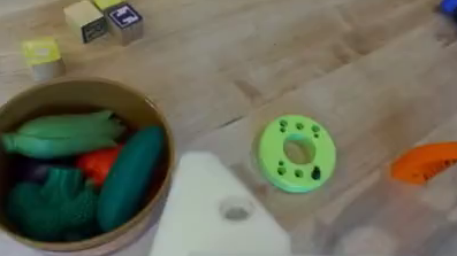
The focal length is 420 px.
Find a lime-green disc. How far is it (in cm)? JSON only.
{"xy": [296, 147], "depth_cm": 47.6}
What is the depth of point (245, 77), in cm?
50.9
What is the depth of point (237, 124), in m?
0.474
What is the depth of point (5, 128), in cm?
31.8
